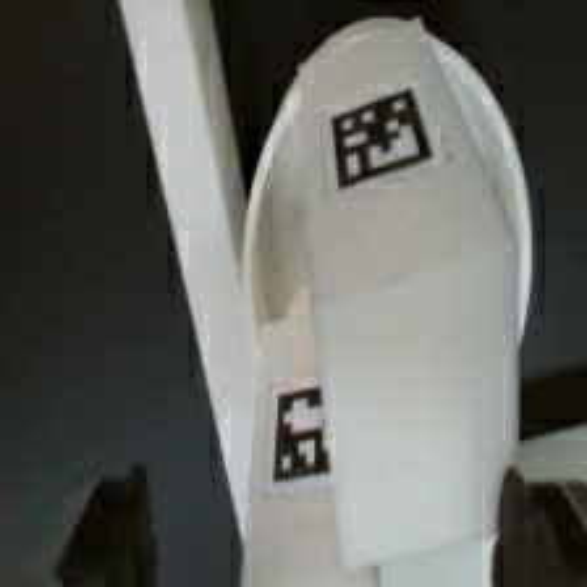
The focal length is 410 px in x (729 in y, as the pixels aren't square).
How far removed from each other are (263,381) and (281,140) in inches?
1.93

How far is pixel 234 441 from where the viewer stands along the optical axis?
0.561 ft

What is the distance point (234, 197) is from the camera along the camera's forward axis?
16.1cm

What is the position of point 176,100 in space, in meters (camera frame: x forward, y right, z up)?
(0.140, -0.041, 0.036)

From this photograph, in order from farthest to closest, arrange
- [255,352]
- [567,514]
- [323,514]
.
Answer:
[255,352], [323,514], [567,514]

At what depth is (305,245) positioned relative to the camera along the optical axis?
0.578 ft

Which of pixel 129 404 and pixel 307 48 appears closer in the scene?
pixel 307 48

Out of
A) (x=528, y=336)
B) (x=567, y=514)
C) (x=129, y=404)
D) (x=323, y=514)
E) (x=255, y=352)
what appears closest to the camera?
(x=567, y=514)

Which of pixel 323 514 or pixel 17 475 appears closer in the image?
pixel 323 514

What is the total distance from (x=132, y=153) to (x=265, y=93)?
0.196ft

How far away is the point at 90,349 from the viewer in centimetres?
20.1

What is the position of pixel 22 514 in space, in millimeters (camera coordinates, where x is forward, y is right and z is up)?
(229, -152, -70)

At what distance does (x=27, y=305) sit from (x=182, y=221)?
10.1 centimetres

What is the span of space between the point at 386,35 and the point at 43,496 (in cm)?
21.9

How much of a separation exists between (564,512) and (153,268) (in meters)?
0.164

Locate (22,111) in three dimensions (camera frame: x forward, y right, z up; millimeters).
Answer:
(176, -117, 42)

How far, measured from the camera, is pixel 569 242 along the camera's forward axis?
0.172 m

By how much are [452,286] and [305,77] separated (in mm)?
73

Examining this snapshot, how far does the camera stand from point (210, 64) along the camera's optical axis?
15.3cm

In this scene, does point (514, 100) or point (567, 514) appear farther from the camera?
point (514, 100)

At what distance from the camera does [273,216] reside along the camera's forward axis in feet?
0.541

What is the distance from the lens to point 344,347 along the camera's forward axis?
8.2 cm

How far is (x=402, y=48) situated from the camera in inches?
5.10
